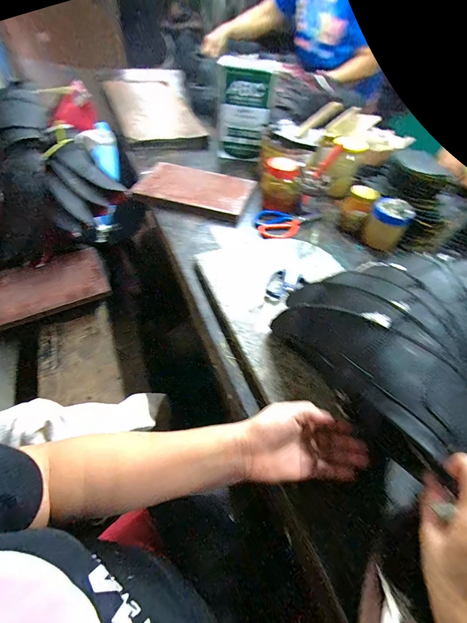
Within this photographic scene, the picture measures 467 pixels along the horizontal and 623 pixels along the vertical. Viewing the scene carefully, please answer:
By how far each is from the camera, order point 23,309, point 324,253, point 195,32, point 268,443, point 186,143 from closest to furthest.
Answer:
point 268,443, point 324,253, point 23,309, point 186,143, point 195,32

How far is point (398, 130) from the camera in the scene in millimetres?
1214

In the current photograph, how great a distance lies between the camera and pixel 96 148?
2.782ft

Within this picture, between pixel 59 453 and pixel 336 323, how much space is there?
33.2 cm

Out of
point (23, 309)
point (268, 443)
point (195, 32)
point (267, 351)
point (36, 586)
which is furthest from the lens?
point (195, 32)

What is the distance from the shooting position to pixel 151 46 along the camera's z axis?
1.952 meters

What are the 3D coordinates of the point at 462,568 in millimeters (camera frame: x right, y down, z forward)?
(158, 176, 193)

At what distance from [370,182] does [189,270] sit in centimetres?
53.2

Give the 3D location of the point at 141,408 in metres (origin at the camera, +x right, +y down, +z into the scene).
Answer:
(-0.184, 0.192, 0.559)

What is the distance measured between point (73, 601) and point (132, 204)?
81.8 centimetres

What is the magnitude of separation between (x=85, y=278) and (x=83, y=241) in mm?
168

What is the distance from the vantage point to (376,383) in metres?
0.289

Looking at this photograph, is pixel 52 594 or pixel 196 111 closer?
pixel 52 594

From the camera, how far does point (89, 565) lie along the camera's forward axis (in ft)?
0.753

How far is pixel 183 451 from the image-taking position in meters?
0.296

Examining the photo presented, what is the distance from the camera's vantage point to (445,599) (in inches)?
7.83

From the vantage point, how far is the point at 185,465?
0.292 meters

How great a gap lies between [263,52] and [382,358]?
167.6 centimetres

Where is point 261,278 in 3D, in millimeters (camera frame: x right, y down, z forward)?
(53, -62, 531)

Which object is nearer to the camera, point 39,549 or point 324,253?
point 39,549

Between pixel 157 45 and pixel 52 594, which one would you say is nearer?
pixel 52 594

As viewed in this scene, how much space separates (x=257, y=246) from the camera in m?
0.612

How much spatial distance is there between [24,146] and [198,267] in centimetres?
58.6
